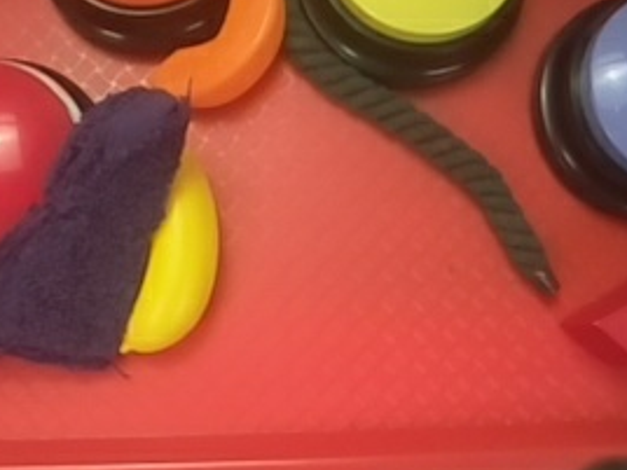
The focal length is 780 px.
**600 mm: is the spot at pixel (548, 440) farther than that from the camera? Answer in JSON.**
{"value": false}

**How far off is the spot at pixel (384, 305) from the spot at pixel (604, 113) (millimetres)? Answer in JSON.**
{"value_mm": 102}

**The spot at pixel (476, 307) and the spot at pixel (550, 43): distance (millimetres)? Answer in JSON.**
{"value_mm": 105}

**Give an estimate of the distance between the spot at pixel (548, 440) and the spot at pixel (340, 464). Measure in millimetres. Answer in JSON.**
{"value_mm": 78}

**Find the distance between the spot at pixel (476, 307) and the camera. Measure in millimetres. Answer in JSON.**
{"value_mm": 297}

